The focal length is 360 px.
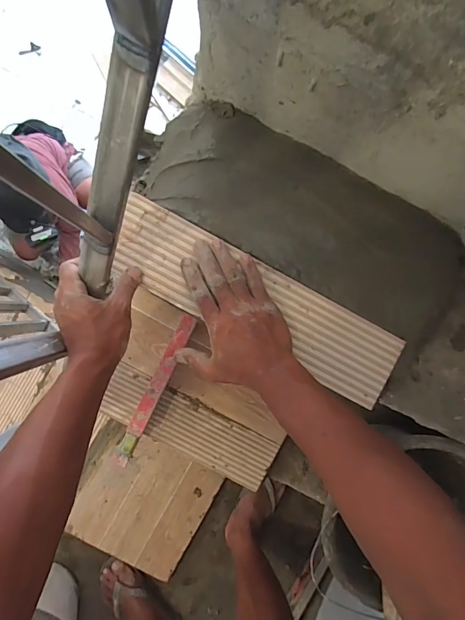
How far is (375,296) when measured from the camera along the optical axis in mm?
486

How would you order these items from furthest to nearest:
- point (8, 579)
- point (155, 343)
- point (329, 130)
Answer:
point (155, 343), point (329, 130), point (8, 579)

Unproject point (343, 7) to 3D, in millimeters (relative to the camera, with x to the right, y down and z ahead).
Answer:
(83, -226, 272)

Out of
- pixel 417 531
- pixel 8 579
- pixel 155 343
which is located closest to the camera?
pixel 8 579

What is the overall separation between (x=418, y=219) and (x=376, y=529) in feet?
1.25

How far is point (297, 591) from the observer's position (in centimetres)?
96.6

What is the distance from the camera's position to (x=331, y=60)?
312mm

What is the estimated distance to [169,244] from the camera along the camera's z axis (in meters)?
0.46

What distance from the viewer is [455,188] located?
0.39 metres

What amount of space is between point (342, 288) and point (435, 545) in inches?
11.76

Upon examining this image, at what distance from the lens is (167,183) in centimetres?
46.1

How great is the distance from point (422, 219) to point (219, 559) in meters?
0.97

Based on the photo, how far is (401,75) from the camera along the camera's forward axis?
0.29 meters

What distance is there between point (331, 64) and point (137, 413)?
560 mm

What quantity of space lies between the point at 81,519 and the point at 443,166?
105.8 cm

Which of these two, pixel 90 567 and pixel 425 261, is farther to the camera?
pixel 90 567

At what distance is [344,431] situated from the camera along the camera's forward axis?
32.7cm

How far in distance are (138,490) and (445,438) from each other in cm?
73.2

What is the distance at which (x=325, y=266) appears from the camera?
1.565 feet

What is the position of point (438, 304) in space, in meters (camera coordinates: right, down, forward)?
(0.282, -0.007, 0.499)

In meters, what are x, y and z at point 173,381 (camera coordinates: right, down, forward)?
(-0.112, 0.135, 0.691)

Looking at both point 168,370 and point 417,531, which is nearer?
point 417,531

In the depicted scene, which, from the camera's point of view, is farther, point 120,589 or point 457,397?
point 120,589
